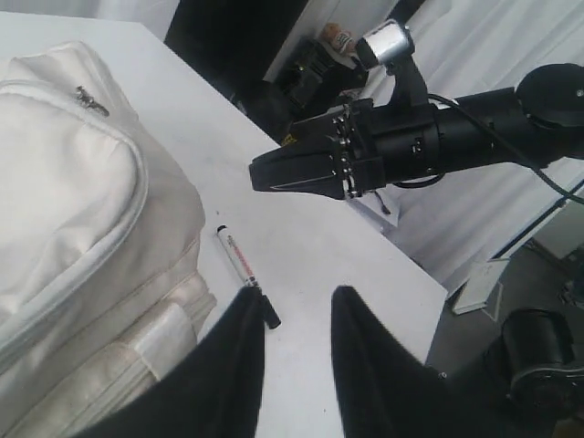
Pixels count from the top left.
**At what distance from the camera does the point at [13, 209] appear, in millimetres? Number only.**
246

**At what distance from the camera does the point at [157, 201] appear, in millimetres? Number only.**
269

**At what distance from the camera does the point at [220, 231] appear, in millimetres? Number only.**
525

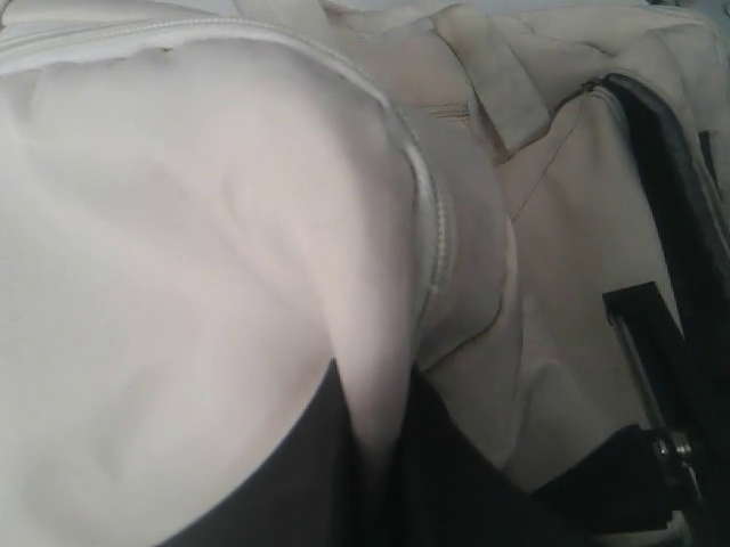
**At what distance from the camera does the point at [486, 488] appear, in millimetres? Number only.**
71

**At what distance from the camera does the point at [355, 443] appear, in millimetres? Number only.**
83

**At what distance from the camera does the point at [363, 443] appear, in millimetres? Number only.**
84

